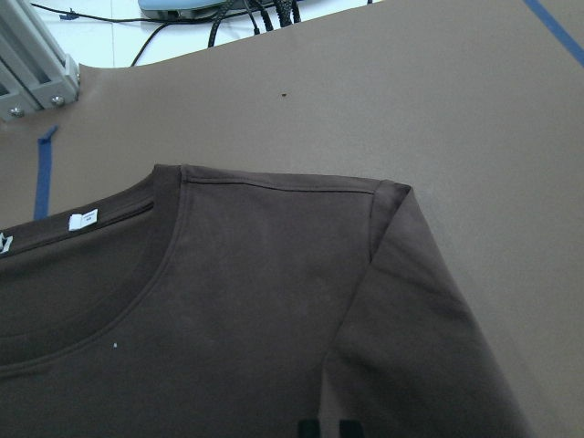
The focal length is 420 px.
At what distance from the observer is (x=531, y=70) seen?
306 mm

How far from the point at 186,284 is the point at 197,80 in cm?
17.7

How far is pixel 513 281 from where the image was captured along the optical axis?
230 mm

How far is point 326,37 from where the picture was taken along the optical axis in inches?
13.80

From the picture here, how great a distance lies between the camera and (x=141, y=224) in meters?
0.276

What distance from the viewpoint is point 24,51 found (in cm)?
29.6

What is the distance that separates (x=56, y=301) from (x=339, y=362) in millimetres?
173

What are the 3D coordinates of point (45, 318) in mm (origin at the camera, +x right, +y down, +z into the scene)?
(-147, 60, 249)

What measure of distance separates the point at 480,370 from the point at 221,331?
13.5 cm

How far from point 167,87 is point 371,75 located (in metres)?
0.163

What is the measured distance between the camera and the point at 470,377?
0.205 metres

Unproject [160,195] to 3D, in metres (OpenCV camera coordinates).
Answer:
(-0.090, -0.015, 0.285)

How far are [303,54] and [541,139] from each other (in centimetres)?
18.7

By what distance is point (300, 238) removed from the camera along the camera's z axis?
25.7 centimetres

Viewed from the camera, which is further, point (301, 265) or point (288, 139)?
point (288, 139)

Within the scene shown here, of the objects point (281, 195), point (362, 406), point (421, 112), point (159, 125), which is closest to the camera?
point (362, 406)

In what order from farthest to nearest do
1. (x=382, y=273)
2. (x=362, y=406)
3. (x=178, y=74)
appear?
(x=178, y=74)
(x=382, y=273)
(x=362, y=406)

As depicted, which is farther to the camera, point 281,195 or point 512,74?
point 512,74

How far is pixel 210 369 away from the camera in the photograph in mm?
224

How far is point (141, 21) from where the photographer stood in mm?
567

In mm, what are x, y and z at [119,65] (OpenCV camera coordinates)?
(-217, -191, 529)

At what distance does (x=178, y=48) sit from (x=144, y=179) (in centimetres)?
30.2

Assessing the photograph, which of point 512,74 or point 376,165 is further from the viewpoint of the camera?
point 512,74
